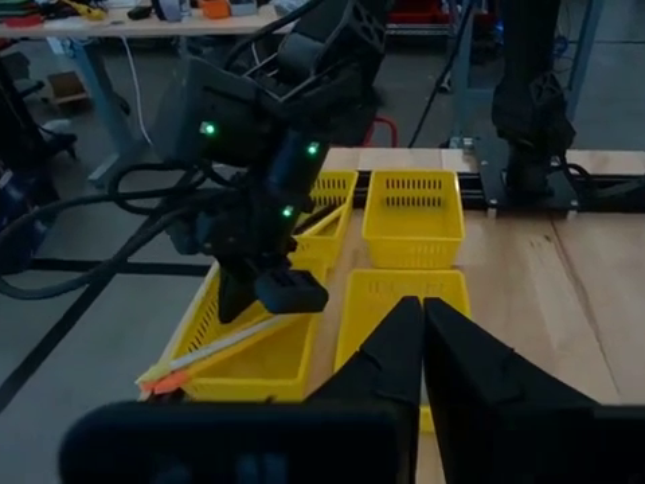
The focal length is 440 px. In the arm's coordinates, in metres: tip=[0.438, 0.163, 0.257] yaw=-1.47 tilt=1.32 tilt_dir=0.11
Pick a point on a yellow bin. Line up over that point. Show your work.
Yellow bin: at (378, 287)
Going straight down, the gripper lands: below the image
Gap right in the image ≈ -0.032 m
Gap up in the image ≈ 0.253 m
Image right, in the arm's axes = (cos(yaw), sin(yaw)) = (cos(-1.47), sin(-1.47)) = (0.101, -0.995)
Image up, in the arm's axes = (-sin(yaw), cos(yaw)) = (0.995, 0.101)
Move = gap right · image right + gap up · image up = -0.032 · (0.101, -0.995) + 0.253 · (0.995, 0.101) = (0.249, 0.057) m
Target = tip + move = (0.438, 0.163) + (0.249, 0.057) = (0.687, 0.220) m
Distance to move = √(0.249² + 0.057²) = 0.255 m
Lined up to begin with (within 0.02 m)? 0.255 ≥ 0.02, so no
